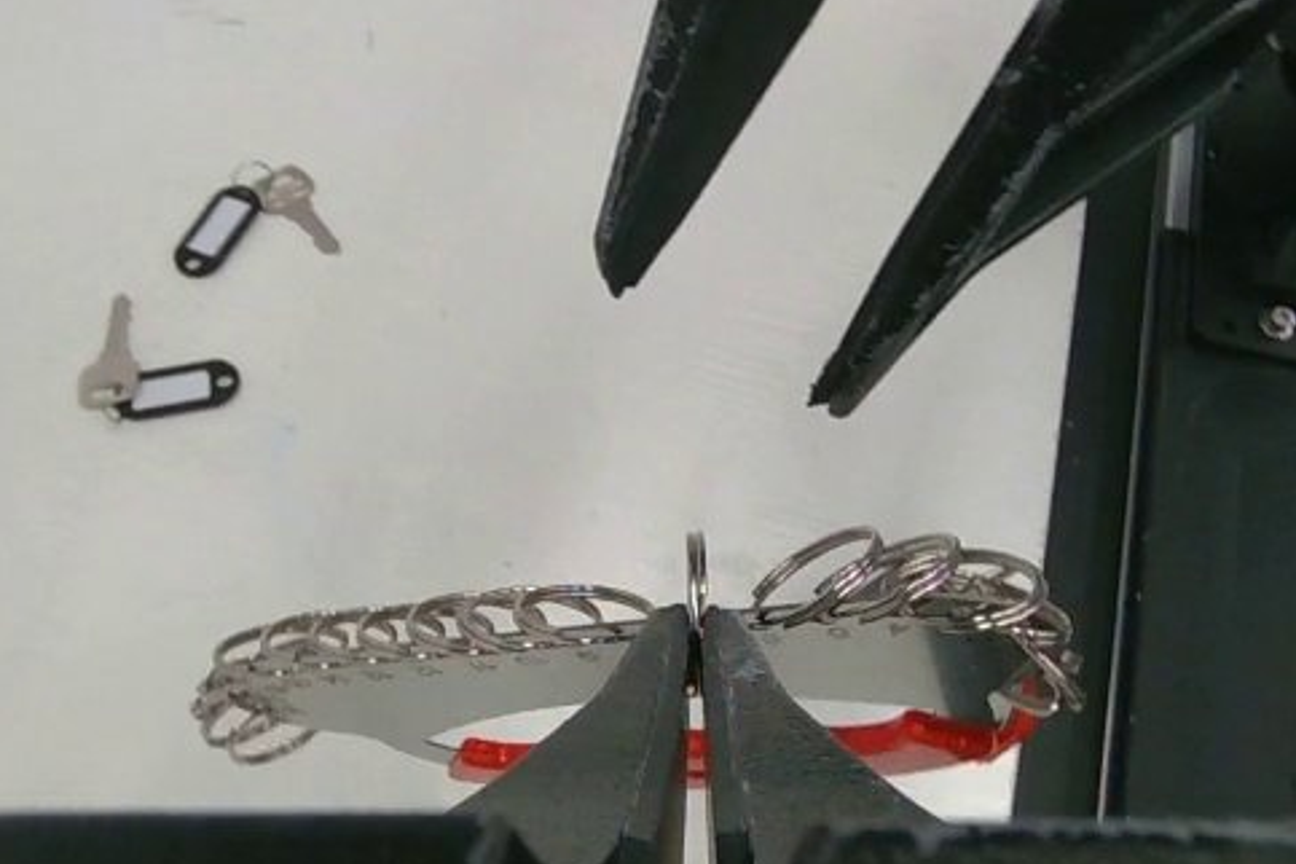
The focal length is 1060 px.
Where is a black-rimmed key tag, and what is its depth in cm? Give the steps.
Position in the image: (232, 210)
Opposite edges: (186, 274), (247, 189)
Apparent span = √((247 − 186)² + (274 − 189)²) = 105 px
True span ≈ 4.6 cm
Distance = focal length × true span / apparent span = 1060 × 4.6 / 105 = 46.4 cm
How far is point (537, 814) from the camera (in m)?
0.078
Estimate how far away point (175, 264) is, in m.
0.440
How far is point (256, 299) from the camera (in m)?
0.436
